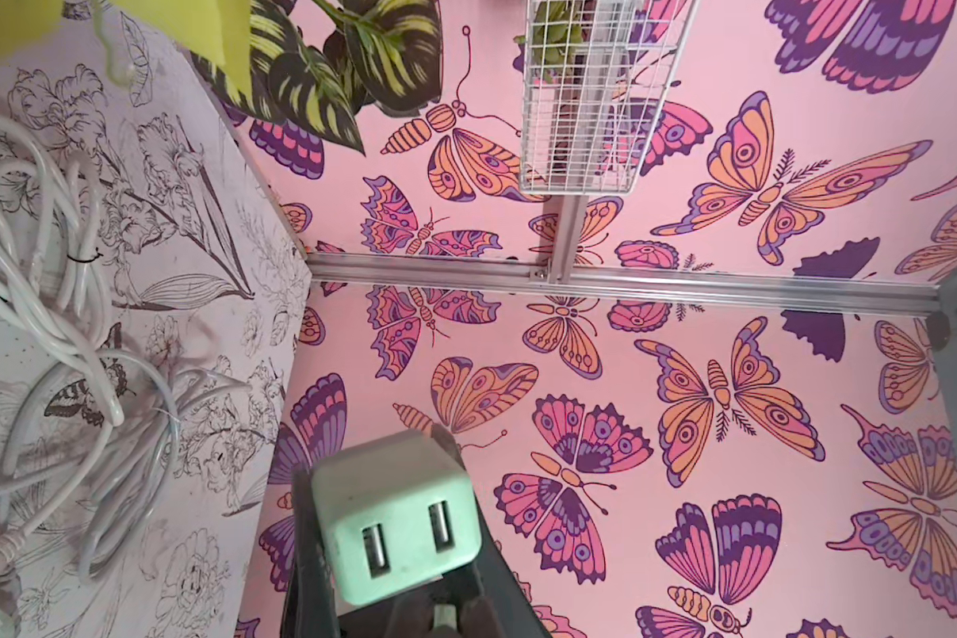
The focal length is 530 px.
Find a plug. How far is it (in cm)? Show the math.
Pixel: (395, 499)
Edges: (324, 539), (471, 483)
Span in pixels = √((471 - 324)² + (539 - 483)²) = 157 px
True span ≈ 4.0 cm
Distance from the camera = focal length × true span / span in pixels = 530 × 4.0 / 157 = 13.5 cm
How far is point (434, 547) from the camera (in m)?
0.142
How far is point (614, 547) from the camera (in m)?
0.708
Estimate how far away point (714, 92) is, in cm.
54.1
